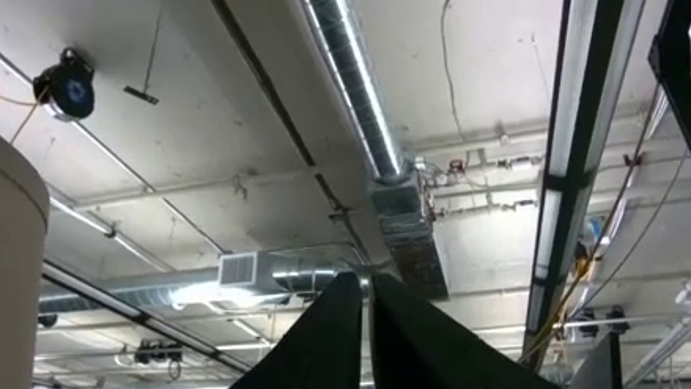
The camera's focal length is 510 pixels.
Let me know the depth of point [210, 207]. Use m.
About 3.239m.

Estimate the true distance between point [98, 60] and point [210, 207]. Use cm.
Looks like 119.0cm.

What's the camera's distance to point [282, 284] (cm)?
Depth: 353.6cm.

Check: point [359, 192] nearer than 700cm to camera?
Yep.

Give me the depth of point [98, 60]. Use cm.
Depth: 232.2cm.

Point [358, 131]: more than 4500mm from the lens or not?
Nope.

